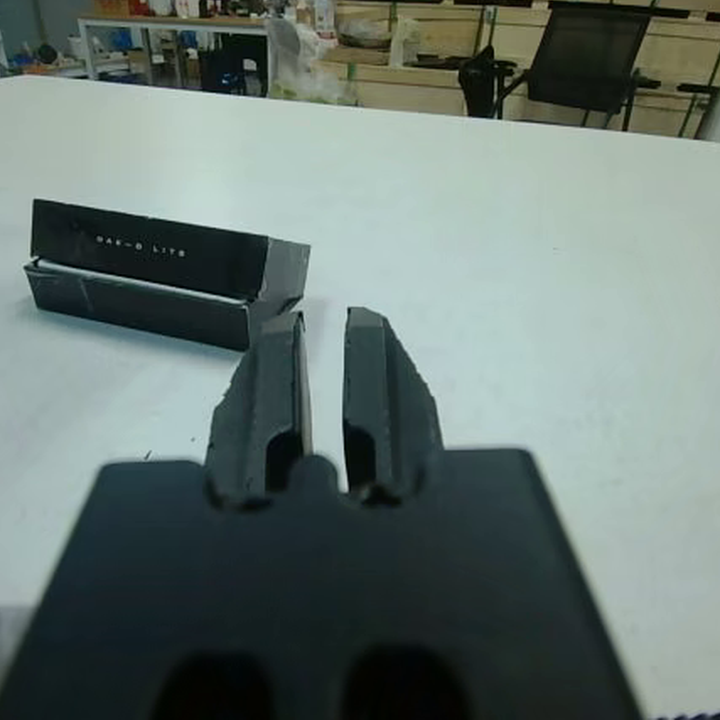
Does the box have a width larger than 12 cm?
(A) Yes
(B) No
(B) No
How much does the box measure along its longest side?
(A) 6 cm
(B) 3 cm
(C) 25 cm
(D) 12 cm
(D) 12 cm
What depth would a depth sensor at the camera report for the box?
(A) 22 cm
(B) 46 cm
(A) 22 cm
Depth estimate for the lid, please.
(A) 38 cm
(B) 66 cm
(C) 12 cm
(D) 22 cm
(D) 22 cm
